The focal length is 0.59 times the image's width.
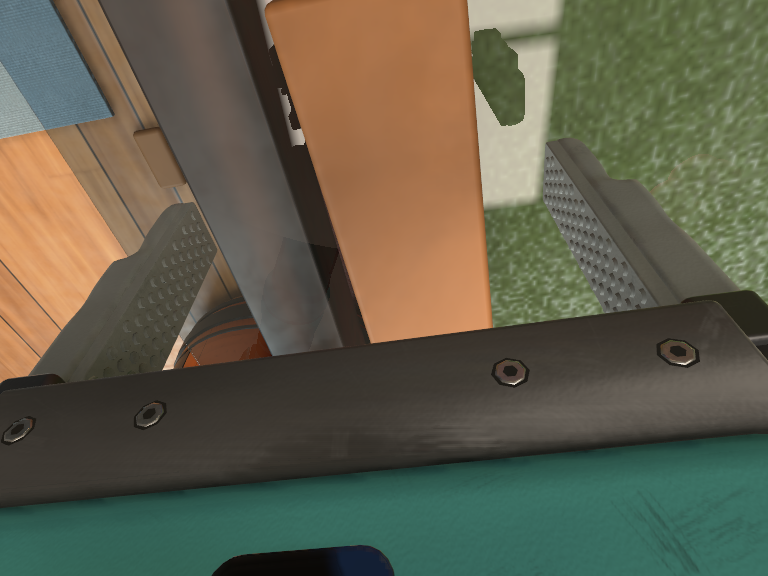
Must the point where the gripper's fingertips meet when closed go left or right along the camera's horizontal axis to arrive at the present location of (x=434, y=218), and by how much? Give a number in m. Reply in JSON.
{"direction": "right", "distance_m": 0.025}

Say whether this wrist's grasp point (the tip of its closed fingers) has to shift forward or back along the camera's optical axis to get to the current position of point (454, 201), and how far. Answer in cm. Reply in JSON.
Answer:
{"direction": "forward", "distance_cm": 2.6}

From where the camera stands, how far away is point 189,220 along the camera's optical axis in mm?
145

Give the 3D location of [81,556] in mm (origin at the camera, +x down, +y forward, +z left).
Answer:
(29, 51, 33)

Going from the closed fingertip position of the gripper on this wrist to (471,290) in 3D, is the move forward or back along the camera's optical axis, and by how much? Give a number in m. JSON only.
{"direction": "forward", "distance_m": 0.054}

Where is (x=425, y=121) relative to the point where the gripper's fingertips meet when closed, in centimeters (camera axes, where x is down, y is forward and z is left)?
(-2.8, 0.6, -1.9)

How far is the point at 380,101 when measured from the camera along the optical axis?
0.498 feet

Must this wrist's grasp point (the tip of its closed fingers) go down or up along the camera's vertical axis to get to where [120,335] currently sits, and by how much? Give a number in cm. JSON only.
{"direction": "down", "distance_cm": 4.0}

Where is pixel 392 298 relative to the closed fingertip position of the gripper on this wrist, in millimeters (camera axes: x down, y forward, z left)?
(33, 56, -9)

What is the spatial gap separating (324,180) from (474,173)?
0.180 ft

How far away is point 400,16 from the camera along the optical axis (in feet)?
0.447

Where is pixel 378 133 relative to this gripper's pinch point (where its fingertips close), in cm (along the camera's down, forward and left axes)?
(-2.5, 0.9, -0.3)

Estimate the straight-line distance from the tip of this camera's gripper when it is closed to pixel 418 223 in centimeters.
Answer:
3.7

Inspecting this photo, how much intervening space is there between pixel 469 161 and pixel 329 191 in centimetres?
5.2

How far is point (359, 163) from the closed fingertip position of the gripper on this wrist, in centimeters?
2.3

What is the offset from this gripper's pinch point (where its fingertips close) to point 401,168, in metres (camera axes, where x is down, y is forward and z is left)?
(-0.015, 0.017, -0.011)

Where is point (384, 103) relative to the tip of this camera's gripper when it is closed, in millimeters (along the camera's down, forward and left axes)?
(-32, 2, -5)

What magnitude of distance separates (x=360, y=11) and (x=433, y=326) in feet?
0.434

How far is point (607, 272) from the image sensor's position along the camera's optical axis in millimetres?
103

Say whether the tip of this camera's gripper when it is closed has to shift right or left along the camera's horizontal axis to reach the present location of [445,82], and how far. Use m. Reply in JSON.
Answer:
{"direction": "right", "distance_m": 0.025}
